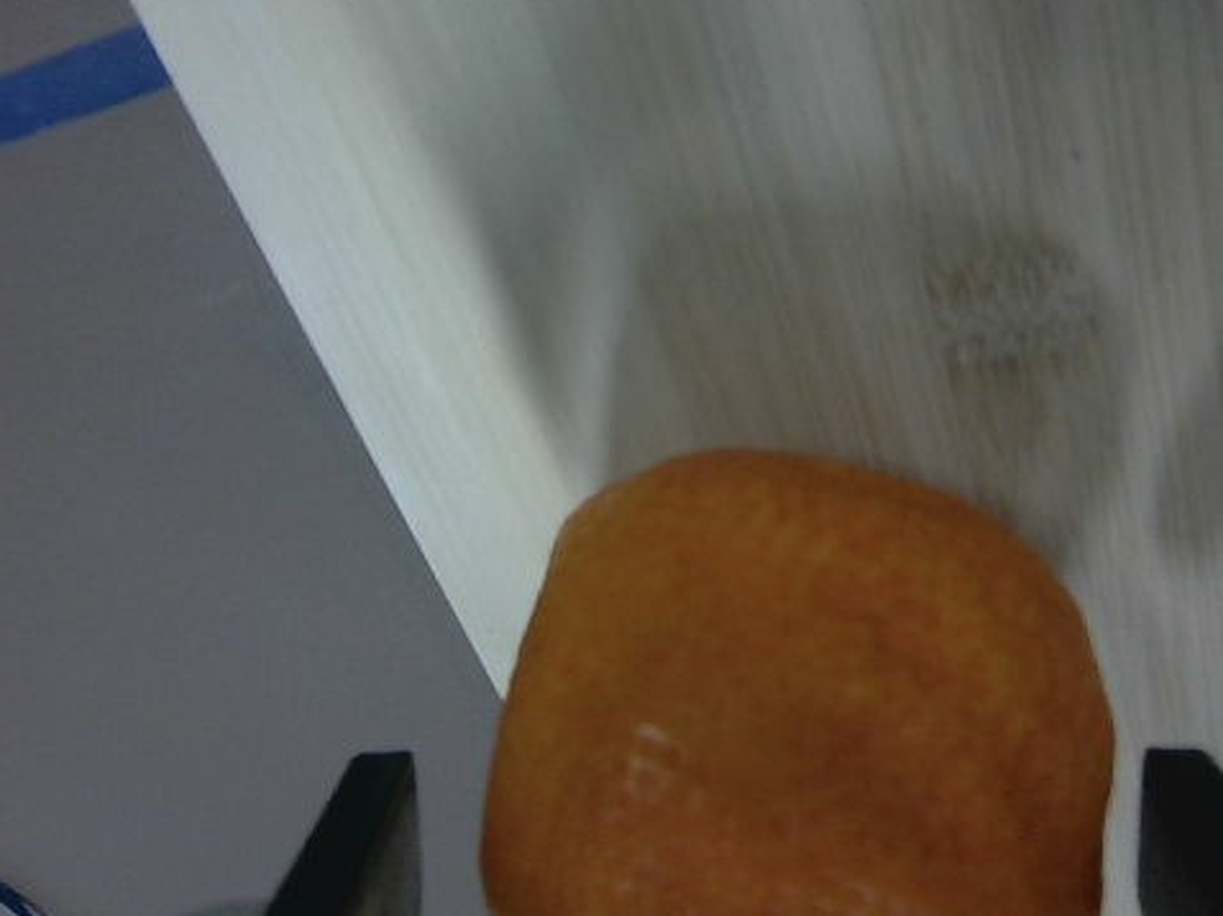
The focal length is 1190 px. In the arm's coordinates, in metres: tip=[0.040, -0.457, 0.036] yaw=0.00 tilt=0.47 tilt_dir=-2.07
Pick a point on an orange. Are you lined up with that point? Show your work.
Orange: pixel (796, 745)
Spot straight below the gripper: (803, 621)
Offset right in the picture ≈ 0.007 m
Offset up in the picture ≈ 0.039 m, after correcting for the viewing angle (in raw pixels, the point is below the landing spot)
Picture right, in the arm's axes = (cos(yaw), sin(yaw)) = (cos(0.00), sin(0.00)) = (1.000, 0.000)
Picture up, in the arm's axes = (-sin(yaw), cos(yaw)) = (0.000, 1.000)
Move = offset right × picture right + offset up × picture up = 0.007 × (1.000, 0.000) + 0.039 × (0.000, 1.000) = (0.007, 0.039) m
New position = tip + move = (0.040, -0.457) + (0.007, 0.039) = (0.047, -0.418) m
Length of the move = √(0.007² + 0.039²) = 0.040 m
Lined up (within 0.02 m)? 0.040 ≥ 0.02, so no
